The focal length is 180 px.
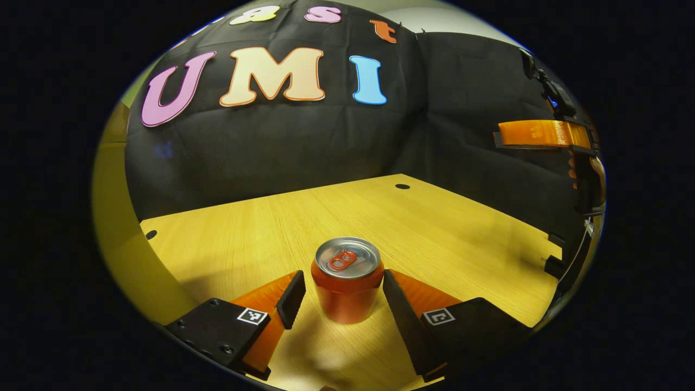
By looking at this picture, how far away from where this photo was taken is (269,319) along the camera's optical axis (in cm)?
6.3

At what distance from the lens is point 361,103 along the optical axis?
0.555m

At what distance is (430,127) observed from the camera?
2.432 ft

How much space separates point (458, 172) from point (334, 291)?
0.816 m

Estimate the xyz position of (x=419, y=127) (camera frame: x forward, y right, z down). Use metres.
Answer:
(0.732, 0.365, -0.394)

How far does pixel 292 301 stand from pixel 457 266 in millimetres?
263

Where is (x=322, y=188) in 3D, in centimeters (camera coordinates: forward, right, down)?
(57.6, -8.0, -3.3)

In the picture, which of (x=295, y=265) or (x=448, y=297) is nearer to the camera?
(x=448, y=297)

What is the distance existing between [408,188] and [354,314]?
0.529 metres

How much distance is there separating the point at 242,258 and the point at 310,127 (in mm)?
463

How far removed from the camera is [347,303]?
0.112 metres

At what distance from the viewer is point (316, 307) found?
0.168m

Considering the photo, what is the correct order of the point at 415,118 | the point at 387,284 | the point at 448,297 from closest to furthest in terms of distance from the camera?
the point at 448,297 < the point at 387,284 < the point at 415,118

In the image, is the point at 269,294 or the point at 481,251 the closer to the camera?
the point at 269,294

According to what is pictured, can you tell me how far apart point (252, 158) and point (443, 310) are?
549 mm

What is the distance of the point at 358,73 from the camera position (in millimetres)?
504

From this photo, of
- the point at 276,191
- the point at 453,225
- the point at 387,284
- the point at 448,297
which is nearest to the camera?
the point at 448,297

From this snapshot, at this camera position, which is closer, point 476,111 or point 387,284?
point 387,284

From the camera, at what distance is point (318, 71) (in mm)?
436

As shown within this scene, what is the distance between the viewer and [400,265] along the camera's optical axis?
24.2 centimetres

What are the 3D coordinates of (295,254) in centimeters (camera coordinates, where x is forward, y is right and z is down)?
(26.5, -8.5, 11.0)

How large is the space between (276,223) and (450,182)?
0.772 metres

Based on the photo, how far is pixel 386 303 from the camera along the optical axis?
16.9cm
